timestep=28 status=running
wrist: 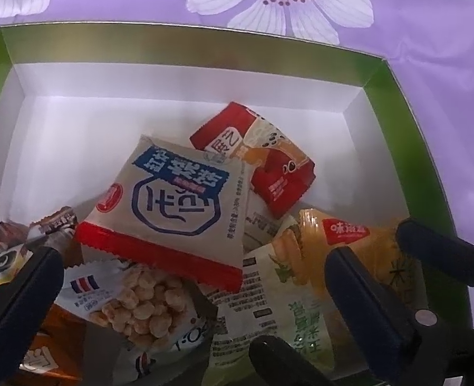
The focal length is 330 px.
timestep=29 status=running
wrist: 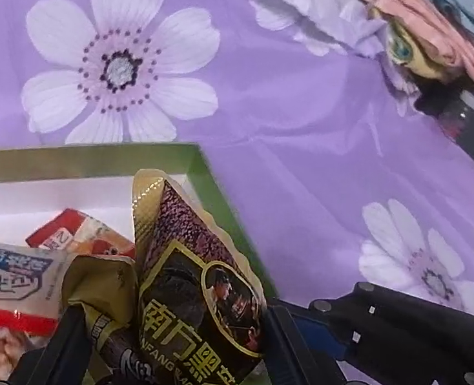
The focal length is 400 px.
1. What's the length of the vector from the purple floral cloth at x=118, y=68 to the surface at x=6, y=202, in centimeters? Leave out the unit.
22.0
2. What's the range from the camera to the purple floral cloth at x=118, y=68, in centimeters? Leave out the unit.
43.0
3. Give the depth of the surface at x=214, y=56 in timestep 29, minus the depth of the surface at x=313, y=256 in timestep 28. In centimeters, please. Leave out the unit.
30.7
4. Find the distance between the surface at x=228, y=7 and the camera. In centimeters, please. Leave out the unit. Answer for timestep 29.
46.6
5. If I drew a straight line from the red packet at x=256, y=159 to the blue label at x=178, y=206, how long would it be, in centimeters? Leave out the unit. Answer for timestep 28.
7.3
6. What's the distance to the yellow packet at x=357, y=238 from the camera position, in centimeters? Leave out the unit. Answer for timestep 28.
16.5
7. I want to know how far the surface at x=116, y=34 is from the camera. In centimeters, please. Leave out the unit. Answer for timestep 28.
16.2
